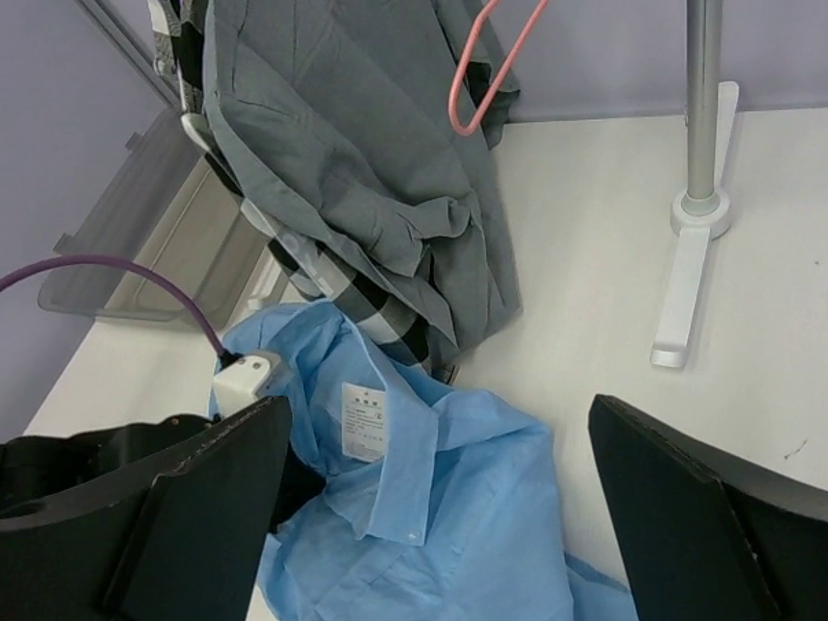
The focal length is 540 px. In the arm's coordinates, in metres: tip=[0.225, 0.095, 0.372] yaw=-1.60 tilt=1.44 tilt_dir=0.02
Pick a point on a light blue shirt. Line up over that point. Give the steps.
Light blue shirt: pixel (427, 550)
Where the gripper would land: (579, 574)
Offset right in the picture ≈ -0.113 m
Offset up in the picture ≈ 0.020 m
Picture right, in the arm's axes = (cos(yaw), sin(yaw)) = (cos(-1.60), sin(-1.60)) = (-0.029, -1.000)
Picture up, in the arm's axes = (-sin(yaw), cos(yaw)) = (1.000, -0.029)
Move = offset right * picture right + offset up * picture up = -0.113 * (-0.029, -1.000) + 0.020 * (1.000, -0.029) = (0.023, 0.112) m
Goal = tip + move = (0.225, 0.095) + (0.023, 0.112) = (0.248, 0.207) m
Distance to move = sqrt(0.023^2 + 0.112^2) = 0.114 m
Lined up before the move (within 0.02 m)? 0.114 >= 0.02, so no
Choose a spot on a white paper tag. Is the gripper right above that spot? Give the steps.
White paper tag: pixel (363, 425)
Where the gripper would land: (579, 574)
Offset right in the picture ≈ -0.180 m
Offset up in the picture ≈ 0.137 m
Picture right, in the arm's axes = (cos(yaw), sin(yaw)) = (cos(-1.60), sin(-1.60)) = (-0.029, -1.000)
Picture up, in the arm's axes = (-sin(yaw), cos(yaw)) = (1.000, -0.029)
Move = offset right * picture right + offset up * picture up = -0.180 * (-0.029, -1.000) + 0.137 * (1.000, -0.029) = (0.142, 0.176) m
Goal = tip + move = (0.225, 0.095) + (0.142, 0.176) = (0.367, 0.271) m
Distance to move = sqrt(0.142^2 + 0.176^2) = 0.226 m
Lined up (within 0.02 m)? 0.226 >= 0.02, so no
